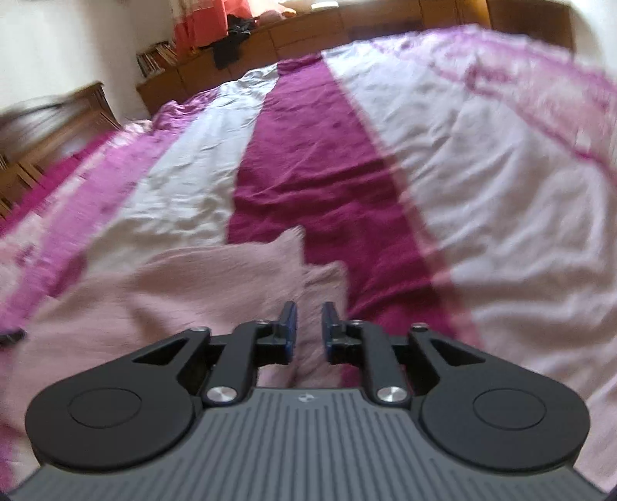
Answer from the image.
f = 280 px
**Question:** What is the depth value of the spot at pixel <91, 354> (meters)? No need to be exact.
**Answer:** That's 0.22 meters.

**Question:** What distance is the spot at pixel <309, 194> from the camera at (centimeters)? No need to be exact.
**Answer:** Somewhere near 28 centimeters.

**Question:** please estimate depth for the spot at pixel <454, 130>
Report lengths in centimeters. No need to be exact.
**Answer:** Approximately 28 centimeters.

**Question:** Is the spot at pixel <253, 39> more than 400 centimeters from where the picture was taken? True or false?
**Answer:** false

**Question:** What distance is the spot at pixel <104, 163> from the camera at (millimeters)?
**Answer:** About 794 millimeters.

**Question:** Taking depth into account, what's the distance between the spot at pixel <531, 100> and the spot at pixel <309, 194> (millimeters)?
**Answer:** Roughly 353 millimeters.

